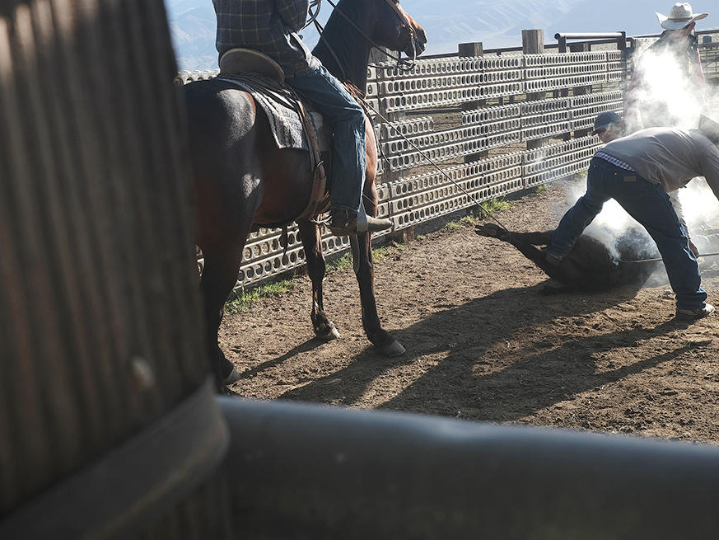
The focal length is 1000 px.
[request] What distance separates the dark bay horse near (x=285, y=174) from the camera (m)? Leave out the unit.
[reply] 4.84
[request] Not the pixel distance, the real one: how far is point (x=9, y=128) from the dark bay horse near (x=285, y=174) (m)? Leave out the unit.
[reply] 2.97
[request] What is the depth value of the saddle blanket near (x=282, y=112) (m)? Leave out the unit.
[reply] 4.76
[request] Based on this photo, what's the distance between point (x=179, y=308) and the saddle blanket near (x=282, y=112) (m)? Leave out the unit.
[reply] 2.87
